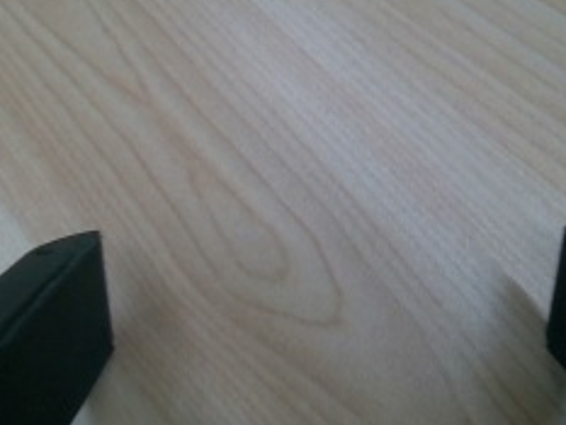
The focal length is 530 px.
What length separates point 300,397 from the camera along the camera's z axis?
3.89 inches

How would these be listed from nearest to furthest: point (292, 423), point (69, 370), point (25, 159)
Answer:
point (69, 370), point (292, 423), point (25, 159)

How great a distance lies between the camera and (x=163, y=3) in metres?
0.14

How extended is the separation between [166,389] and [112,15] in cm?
9.5

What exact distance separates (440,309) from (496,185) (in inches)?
1.25

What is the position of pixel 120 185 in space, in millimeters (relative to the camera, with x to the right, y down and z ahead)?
(-36, -6, 117)

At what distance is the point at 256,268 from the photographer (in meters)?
0.11

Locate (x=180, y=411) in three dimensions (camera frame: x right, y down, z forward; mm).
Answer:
(-19, 37, 98)

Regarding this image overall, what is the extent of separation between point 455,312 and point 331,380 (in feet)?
0.09

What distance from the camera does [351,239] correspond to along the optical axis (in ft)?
0.37

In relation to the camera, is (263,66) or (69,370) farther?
(263,66)

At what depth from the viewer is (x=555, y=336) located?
0.10m

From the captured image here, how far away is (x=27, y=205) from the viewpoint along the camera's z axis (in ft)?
0.38

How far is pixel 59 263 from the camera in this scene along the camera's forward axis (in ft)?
0.25

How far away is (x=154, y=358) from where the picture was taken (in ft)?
0.34

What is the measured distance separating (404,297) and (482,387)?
0.02 metres

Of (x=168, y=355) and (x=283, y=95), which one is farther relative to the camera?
(x=283, y=95)

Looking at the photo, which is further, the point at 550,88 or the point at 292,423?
the point at 550,88

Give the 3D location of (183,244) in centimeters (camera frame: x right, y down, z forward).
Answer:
(-2.1, 0.7, 11.2)

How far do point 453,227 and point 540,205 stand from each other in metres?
0.02

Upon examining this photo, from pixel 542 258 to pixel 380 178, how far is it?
0.04m

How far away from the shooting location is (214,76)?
12.9 cm

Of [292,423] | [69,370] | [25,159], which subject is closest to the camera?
[69,370]
